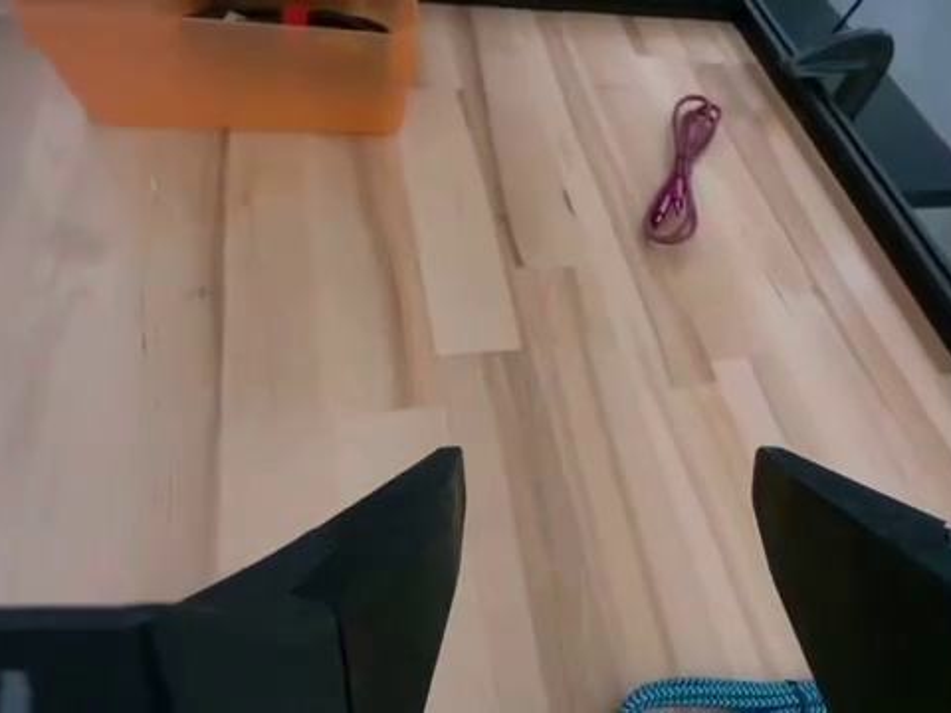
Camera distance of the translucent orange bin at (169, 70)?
around 0.315 metres
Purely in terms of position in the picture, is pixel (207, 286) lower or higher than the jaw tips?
higher
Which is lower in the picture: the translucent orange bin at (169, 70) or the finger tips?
the finger tips
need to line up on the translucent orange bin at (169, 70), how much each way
0.203 metres left and 0.080 metres up
